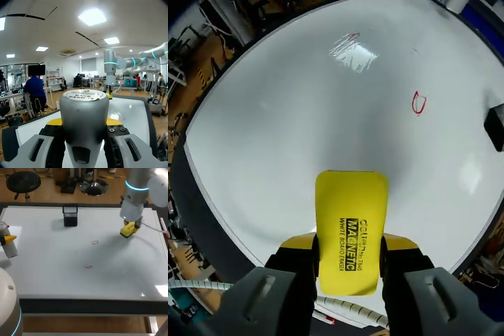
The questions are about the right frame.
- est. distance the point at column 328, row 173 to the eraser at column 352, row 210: 27 millimetres.
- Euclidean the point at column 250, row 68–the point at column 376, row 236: 300 millimetres.
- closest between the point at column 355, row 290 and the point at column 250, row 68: The point at column 355, row 290.
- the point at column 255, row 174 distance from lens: 179 millimetres.
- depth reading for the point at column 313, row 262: 67 millimetres.
